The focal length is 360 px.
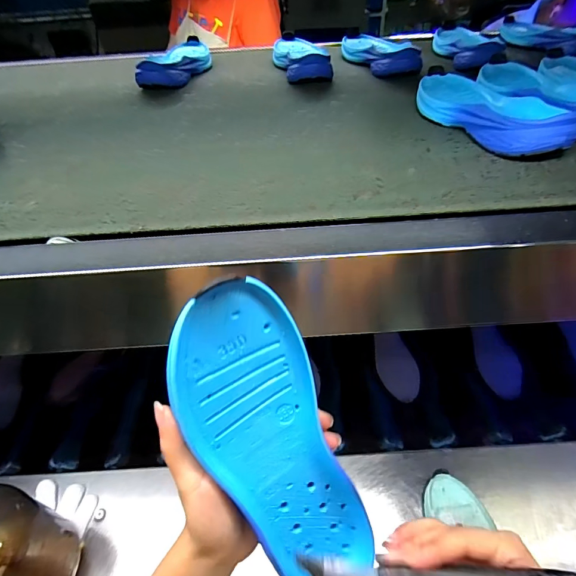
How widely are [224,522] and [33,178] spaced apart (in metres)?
0.41

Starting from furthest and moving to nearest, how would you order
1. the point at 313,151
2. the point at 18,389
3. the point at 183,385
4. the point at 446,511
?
1. the point at 18,389
2. the point at 446,511
3. the point at 313,151
4. the point at 183,385

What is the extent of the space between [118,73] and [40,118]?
225 millimetres

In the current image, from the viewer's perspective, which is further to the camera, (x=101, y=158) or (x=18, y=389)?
(x=18, y=389)

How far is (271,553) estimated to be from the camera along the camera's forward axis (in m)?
0.24

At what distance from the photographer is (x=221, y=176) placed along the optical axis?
385 millimetres

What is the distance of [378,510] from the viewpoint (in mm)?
512

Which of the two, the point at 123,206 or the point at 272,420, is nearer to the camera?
the point at 272,420

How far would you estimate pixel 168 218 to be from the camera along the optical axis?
0.33 m

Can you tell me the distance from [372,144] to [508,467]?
501 mm

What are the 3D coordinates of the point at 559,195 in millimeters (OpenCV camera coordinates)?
(244, -83, 326)

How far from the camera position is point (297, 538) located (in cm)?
25.8

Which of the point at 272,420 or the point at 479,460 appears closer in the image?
the point at 272,420

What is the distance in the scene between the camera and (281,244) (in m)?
0.29

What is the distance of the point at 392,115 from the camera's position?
494 millimetres

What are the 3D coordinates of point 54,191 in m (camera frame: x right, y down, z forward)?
(-0.248, -0.102, 0.384)

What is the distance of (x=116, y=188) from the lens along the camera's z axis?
0.38 metres

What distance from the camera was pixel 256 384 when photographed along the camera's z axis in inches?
9.75

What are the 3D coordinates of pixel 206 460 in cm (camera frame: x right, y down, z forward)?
(-5.3, 11.1, 23.4)

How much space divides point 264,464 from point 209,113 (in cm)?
48.0

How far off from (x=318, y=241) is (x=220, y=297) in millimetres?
101

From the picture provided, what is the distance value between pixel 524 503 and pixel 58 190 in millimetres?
713

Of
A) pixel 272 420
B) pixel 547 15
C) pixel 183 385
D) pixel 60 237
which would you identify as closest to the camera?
pixel 183 385
